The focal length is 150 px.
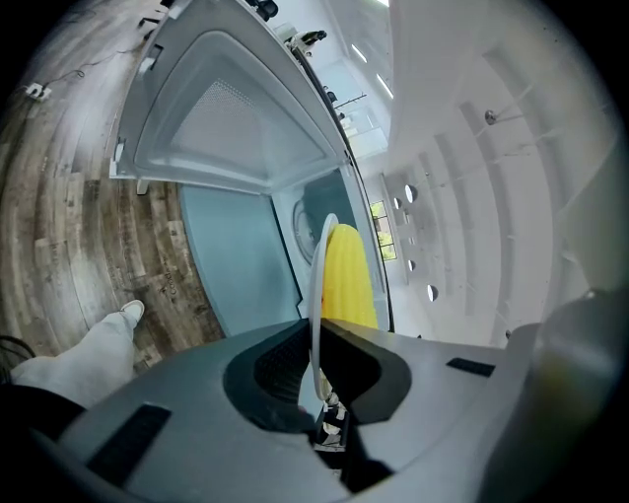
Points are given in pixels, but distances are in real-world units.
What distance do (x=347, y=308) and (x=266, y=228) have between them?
0.332m

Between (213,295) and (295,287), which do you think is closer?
(213,295)

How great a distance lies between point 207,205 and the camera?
0.242m

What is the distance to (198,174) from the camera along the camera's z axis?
0.626ft

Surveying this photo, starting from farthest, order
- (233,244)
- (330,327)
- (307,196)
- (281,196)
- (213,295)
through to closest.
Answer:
(307,196) > (281,196) > (233,244) > (213,295) > (330,327)

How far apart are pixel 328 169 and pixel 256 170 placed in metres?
0.165

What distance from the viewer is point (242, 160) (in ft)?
0.709

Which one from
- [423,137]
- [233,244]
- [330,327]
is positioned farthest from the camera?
[423,137]

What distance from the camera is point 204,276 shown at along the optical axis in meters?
0.221

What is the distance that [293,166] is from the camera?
289 millimetres

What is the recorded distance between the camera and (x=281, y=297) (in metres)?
0.381

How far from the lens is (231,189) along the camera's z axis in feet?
0.958

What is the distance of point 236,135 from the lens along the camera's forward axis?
0.154 metres

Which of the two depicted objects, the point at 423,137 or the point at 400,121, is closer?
the point at 400,121

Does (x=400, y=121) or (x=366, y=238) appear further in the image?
(x=400, y=121)

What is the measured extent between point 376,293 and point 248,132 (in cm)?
39.6

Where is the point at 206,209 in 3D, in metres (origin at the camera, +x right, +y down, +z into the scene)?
(-0.203, -0.079, 0.240)

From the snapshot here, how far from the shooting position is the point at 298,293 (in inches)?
17.54

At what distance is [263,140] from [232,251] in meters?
0.210

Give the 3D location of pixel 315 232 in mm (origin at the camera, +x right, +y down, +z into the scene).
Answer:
(5, -71, 544)

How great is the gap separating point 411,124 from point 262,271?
472.3cm

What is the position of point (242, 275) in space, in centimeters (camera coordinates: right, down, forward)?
(-15.0, 5.0, 29.0)

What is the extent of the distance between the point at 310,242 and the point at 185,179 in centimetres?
37.0
